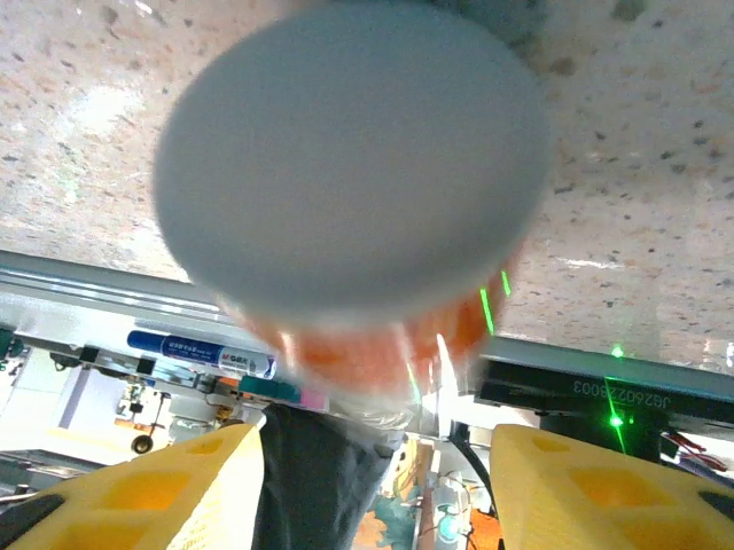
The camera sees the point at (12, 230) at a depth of 19.0 cm.
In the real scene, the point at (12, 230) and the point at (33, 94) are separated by 13.1 cm, point to point.
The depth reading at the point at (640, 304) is 12.8 cm.
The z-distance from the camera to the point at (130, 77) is 8.0 cm.
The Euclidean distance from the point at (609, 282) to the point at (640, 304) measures 1.8 cm.
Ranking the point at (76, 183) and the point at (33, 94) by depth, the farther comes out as the point at (76, 183).
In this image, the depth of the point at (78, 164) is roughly 11.8 cm.
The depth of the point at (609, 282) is 11.9 cm.
